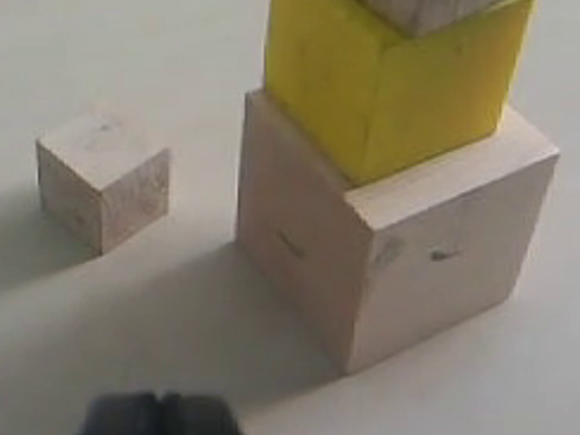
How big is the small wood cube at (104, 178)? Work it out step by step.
Real size: about 5.5 cm
Edge pixels: (51, 134), (153, 219)
Size in pixels = sqrt((153 - 51)^2 + (219 - 134)^2) = 133 px
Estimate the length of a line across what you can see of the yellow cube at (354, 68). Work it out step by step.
Real size: about 8.3 cm
Edge pixels: (266, 49), (505, 101)
Size in pixels = sqrt((505 - 266)^2 + (101 - 49)^2) = 245 px
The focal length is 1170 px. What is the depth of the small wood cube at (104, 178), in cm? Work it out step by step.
Depth = focal length * real size / size in pixels = 1170 * 5.5 / 133 = 48.4 cm
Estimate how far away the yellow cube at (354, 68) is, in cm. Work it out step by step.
Depth = focal length * real size / size in pixels = 1170 * 8.3 / 245 = 39.6 cm
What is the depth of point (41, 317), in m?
0.454
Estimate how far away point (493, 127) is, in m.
0.406
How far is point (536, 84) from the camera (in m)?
0.556
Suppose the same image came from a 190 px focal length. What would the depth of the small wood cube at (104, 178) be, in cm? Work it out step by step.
Depth = focal length * real size / size in pixels = 190 * 5.5 / 133 = 7.9 cm
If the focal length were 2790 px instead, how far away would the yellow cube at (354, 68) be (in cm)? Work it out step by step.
Depth = focal length * real size / size in pixels = 2790 * 8.3 / 245 = 94.5 cm
